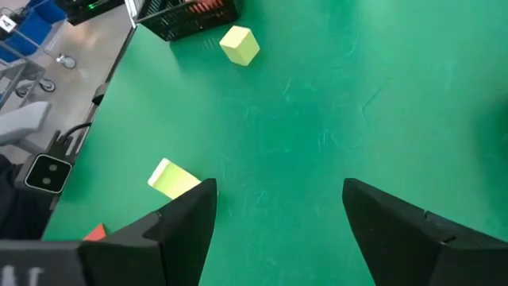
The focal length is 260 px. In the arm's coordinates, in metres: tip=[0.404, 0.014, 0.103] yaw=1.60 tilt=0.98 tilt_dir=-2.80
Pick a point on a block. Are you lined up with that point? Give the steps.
Block: at (239, 43)
Where the gripper would land if it went straight down: (326, 234)
Offset right in the picture ≈ -0.060 m
Offset up in the picture ≈ 0.200 m
Picture right, in the arm's axes = (cos(yaw), sin(yaw)) = (cos(1.60), sin(1.60)) = (-0.029, 1.000)
Picture up, in the arm's axes = (-sin(yaw), cos(yaw)) = (-1.000, -0.029)
Move = offset right × picture right + offset up × picture up = -0.060 × (-0.029, 1.000) + 0.200 × (-1.000, -0.029) = (-0.198, -0.066) m
New position = tip + move = (0.404, 0.014) + (-0.198, -0.066) = (0.206, -0.052) m
Length of the move = √((-0.198)² + (-0.066)²) = 0.209 m
Lined up (within 0.02 m)? 0.209 ≥ 0.02, so no
